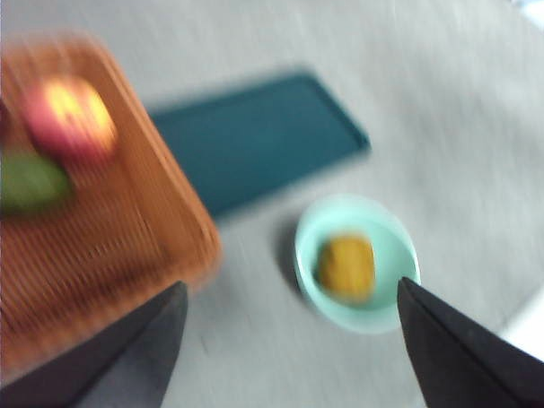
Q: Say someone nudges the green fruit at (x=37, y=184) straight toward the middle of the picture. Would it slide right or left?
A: right
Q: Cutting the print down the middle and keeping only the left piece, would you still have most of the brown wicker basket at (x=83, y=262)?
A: yes
